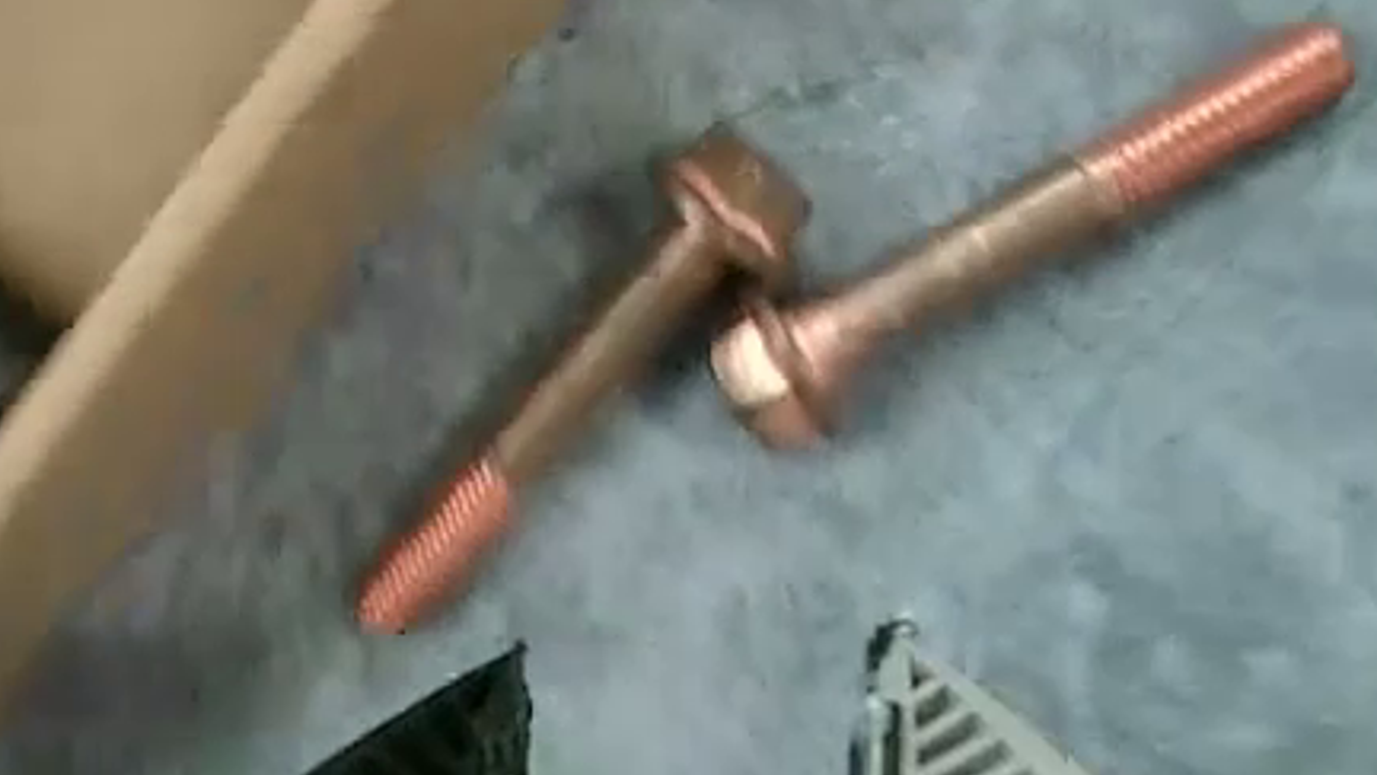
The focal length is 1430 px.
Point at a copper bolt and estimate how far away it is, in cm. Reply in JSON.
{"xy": [782, 361], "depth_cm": 15.8}
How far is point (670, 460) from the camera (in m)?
0.177
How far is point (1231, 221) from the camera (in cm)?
16.1
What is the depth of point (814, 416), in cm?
16.0
